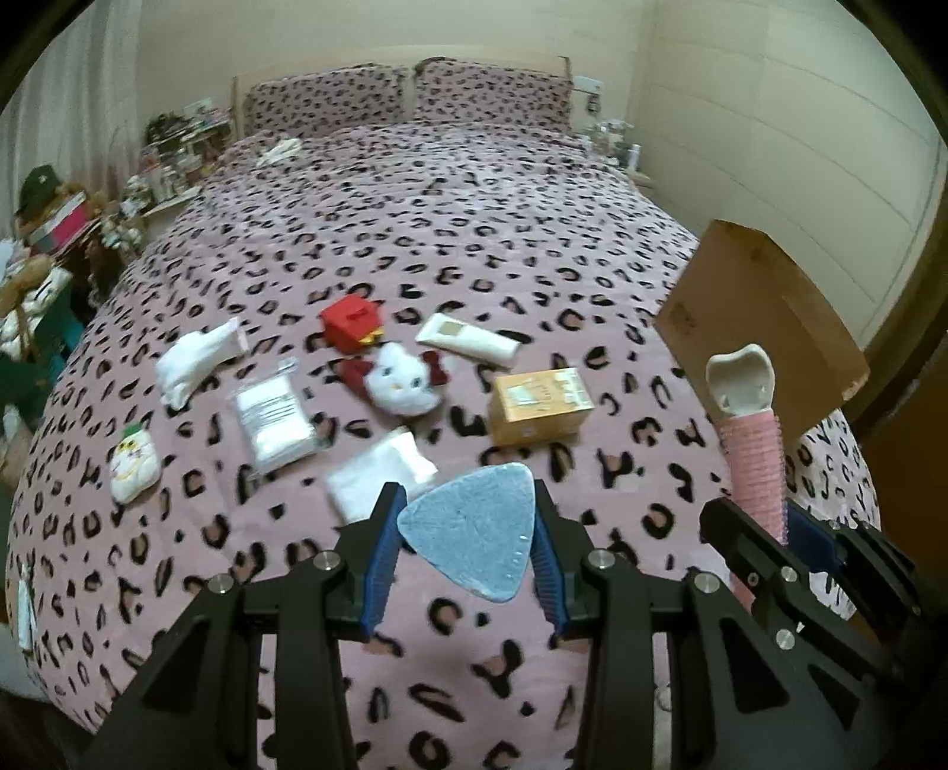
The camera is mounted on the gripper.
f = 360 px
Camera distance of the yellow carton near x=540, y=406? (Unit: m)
0.297 meters
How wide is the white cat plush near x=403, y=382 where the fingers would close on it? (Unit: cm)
6.2 centimeters
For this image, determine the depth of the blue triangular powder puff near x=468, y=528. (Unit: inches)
3.8 inches
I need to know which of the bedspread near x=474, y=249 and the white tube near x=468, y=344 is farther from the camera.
The bedspread
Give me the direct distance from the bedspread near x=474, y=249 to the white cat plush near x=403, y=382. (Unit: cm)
31.4 centimeters
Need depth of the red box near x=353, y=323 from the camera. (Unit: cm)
36.5 centimeters
